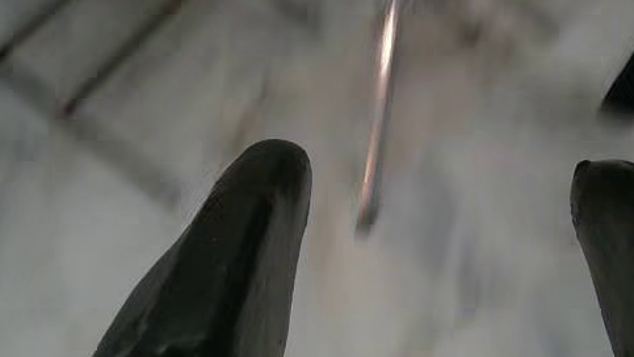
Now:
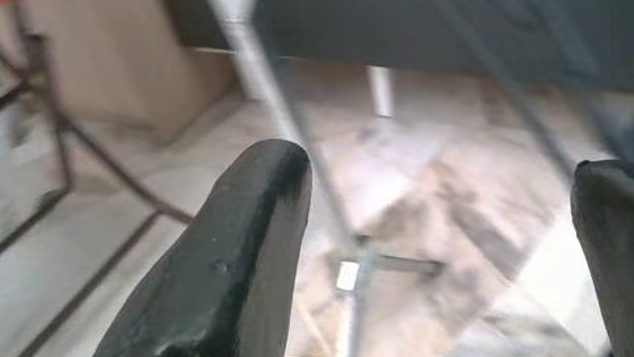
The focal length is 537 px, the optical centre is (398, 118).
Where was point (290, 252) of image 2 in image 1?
on the gripper
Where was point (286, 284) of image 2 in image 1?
on the gripper
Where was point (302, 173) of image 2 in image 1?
on the gripper
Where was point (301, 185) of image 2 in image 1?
on the gripper
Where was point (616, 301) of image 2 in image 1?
on the gripper
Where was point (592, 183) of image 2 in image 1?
on the gripper
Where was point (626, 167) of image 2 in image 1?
on the gripper
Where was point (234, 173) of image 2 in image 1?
on the gripper
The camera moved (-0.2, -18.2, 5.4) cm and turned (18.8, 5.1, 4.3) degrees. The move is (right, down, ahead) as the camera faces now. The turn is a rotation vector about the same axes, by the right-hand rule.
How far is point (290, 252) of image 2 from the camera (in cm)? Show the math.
In image 1: it moves with the camera, so can't triangulate
Depth by eye ≈ 8.6 cm
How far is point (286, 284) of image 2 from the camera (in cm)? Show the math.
In image 1: it moves with the camera, so can't triangulate
Depth by eye ≈ 8.4 cm
